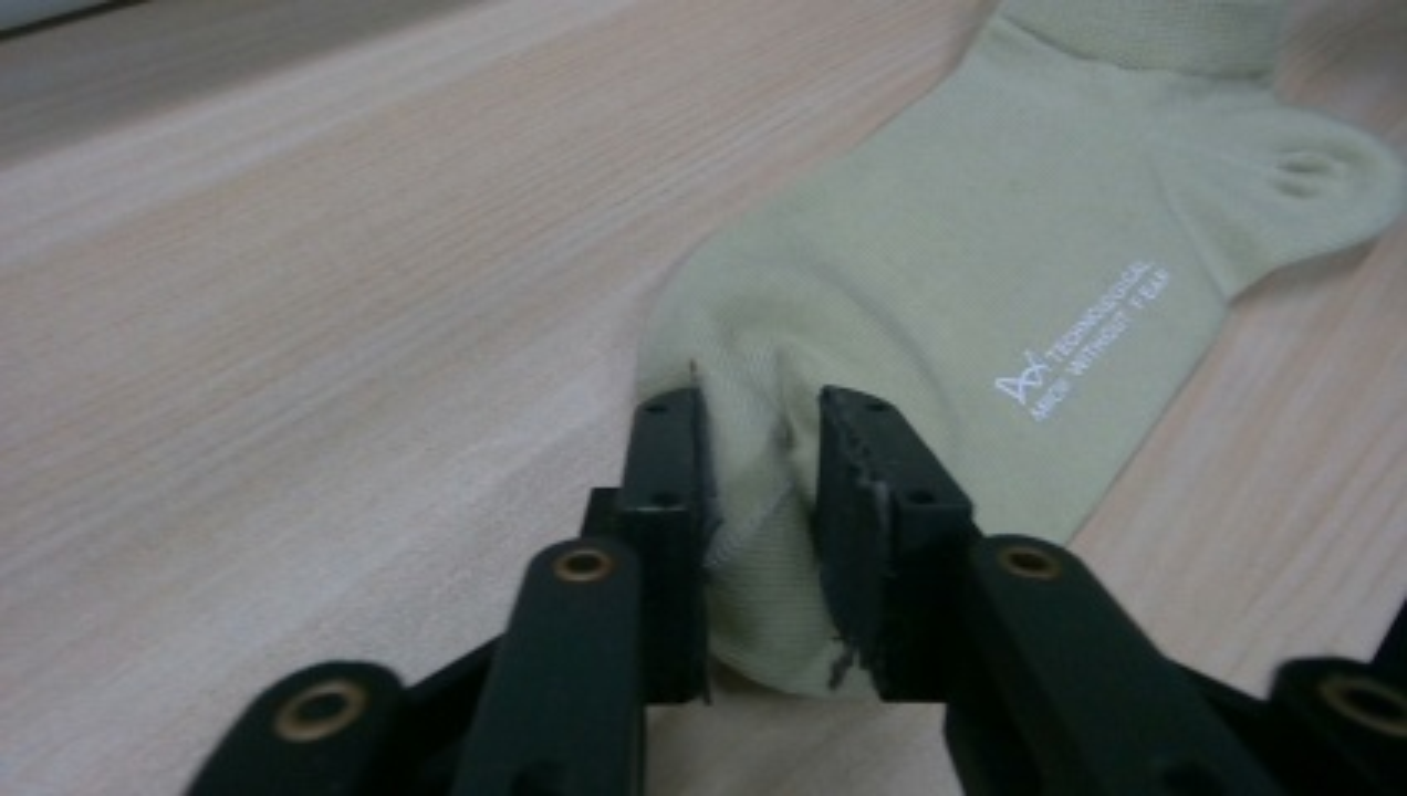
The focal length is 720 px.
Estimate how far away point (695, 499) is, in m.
0.077
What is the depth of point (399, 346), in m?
0.121
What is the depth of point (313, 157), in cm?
13.7
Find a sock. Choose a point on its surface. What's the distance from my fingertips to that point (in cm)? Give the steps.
Where the fingertips would meet: pixel (765, 446), depth ≈ 11.4 cm
Sock: pixel (993, 273), depth ≈ 14.2 cm
Forward = object depth − fingertip depth = 14.2 − 11.4 = 2.8 cm
Right of the fingertips ≈ 4.8 cm
Down from the fingertips ≈ -3.2 cm
Straight-line distance = √(forward² + right² + down²) = √(2.8² + 4.8² + (-3.2)²) = 6.4 cm
